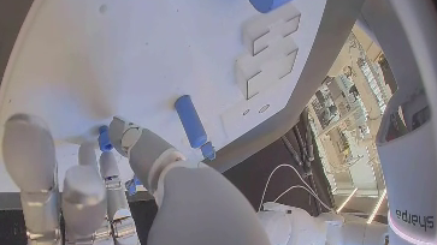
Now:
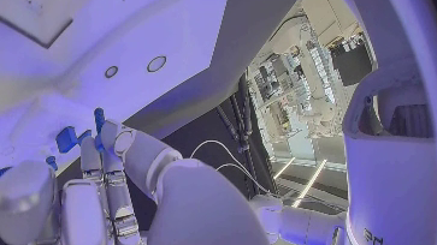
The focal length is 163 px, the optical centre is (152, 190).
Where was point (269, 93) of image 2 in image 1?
[327, 118]
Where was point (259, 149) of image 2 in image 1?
[321, 178]
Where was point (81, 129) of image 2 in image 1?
[211, 144]
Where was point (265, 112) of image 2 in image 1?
[324, 140]
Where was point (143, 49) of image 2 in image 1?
[260, 100]
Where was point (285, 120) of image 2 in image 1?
[346, 147]
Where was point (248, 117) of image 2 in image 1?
[310, 143]
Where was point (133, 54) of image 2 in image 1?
[256, 103]
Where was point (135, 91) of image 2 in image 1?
[245, 123]
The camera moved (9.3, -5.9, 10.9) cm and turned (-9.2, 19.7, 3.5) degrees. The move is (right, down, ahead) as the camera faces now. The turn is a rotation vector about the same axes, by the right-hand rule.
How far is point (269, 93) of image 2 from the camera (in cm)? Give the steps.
In image 1: (327, 118)
Lens distortion: too large to triangulate
Estimated depth ≈ 279.0 cm
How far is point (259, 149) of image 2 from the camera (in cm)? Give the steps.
In image 1: (321, 178)
Lens distortion: too large to triangulate
Estimated depth ≈ 135.8 cm
